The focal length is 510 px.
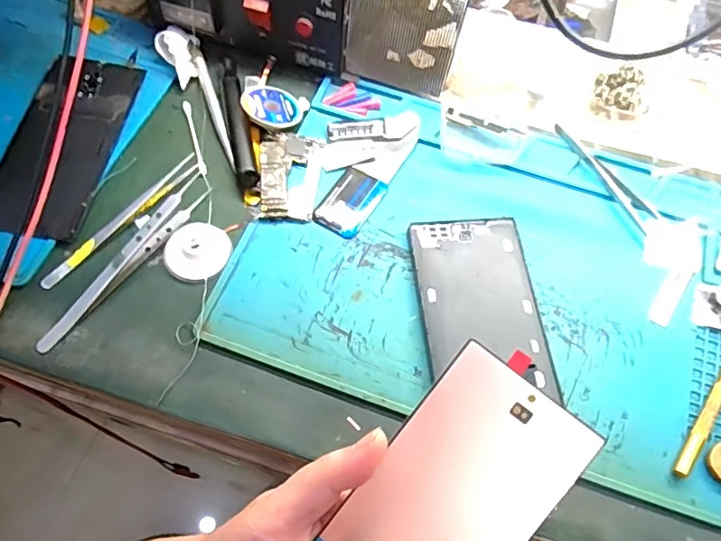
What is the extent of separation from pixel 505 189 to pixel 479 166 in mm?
27

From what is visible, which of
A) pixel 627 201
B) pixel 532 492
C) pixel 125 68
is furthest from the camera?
pixel 125 68

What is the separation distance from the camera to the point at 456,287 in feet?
1.11

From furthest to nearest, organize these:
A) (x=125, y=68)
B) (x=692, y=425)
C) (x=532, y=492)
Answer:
(x=125, y=68) → (x=692, y=425) → (x=532, y=492)

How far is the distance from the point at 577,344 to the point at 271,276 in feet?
0.68

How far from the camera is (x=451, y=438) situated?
0.722 ft

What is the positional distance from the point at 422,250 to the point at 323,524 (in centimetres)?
19.4

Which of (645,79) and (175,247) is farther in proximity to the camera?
(645,79)

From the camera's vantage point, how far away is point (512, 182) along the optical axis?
391 millimetres

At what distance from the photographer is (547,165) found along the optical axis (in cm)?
40.1

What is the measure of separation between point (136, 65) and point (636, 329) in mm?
428

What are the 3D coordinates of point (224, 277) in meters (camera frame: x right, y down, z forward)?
(-0.092, 0.006, 0.343)

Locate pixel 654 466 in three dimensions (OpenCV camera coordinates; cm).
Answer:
(17.4, 11.7, 29.6)

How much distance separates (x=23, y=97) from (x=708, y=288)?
52.0 centimetres

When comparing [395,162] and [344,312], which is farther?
[395,162]

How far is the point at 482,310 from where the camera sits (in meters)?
0.33

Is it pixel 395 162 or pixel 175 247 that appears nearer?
pixel 175 247

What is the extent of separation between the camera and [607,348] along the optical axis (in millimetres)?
335

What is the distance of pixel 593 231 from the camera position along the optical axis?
37.7cm

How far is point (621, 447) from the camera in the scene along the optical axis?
0.30 m

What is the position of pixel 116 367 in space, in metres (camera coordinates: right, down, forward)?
(-0.152, 0.061, 0.309)

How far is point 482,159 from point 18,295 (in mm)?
337

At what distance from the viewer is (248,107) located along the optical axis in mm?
400
